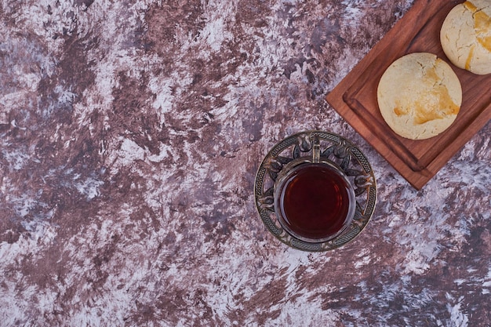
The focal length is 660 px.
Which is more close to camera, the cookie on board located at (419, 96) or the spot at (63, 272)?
cookie on board located at (419, 96)

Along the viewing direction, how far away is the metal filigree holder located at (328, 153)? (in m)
0.612

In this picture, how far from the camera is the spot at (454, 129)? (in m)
0.594

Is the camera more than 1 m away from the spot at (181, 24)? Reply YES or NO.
NO.

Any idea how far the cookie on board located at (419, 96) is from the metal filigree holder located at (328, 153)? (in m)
0.099

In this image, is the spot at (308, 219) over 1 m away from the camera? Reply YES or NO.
NO.

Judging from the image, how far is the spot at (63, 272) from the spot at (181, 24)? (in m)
0.273

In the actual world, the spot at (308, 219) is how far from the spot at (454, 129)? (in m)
0.154

